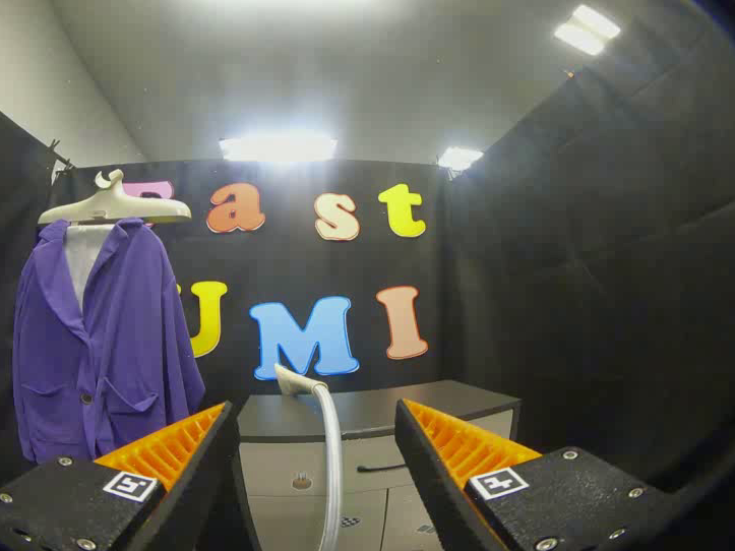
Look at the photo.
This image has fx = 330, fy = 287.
Q: Which one is farther, camera-wise: the surface at [447, 65] or the surface at [193, 319]?
A: the surface at [447, 65]
Q: Determine whether the surface at [131, 93] is positioned farther from the camera than the surface at [175, 135]. Write 1 for yes and 0 for no.
A: 0
Q: The surface at [119, 76] and the surface at [327, 148]: which of them is farther from the lens?
A: the surface at [327, 148]
Q: What depth does the camera see the surface at [430, 58] at?
A: roughly 6.9ft
Q: Roughly how far is the surface at [193, 319] from the surface at [119, 76] in the actual scene?
A: roughly 8.3ft
